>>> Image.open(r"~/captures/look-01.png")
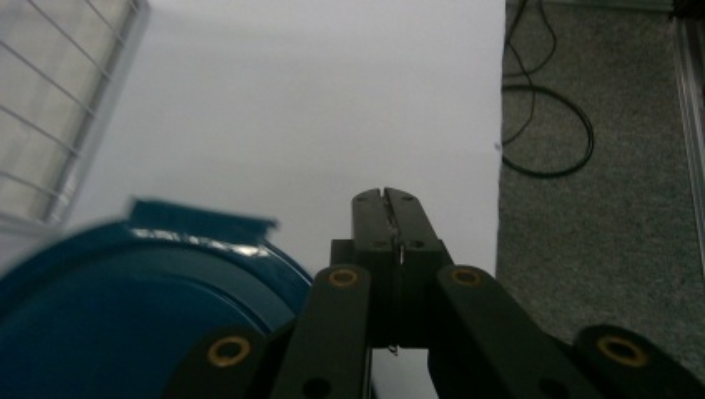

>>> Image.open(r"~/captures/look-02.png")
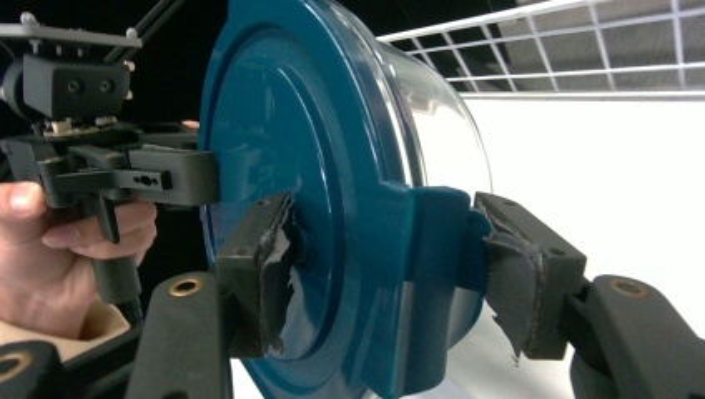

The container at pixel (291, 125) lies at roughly 10 cm from the camera.
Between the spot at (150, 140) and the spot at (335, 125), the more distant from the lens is the spot at (150, 140).
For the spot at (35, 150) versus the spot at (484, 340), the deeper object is the spot at (484, 340).
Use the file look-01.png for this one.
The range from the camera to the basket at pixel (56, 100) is 21 cm.
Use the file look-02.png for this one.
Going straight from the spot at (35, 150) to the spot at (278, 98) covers 15 cm.
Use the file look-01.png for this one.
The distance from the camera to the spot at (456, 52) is 22 cm.
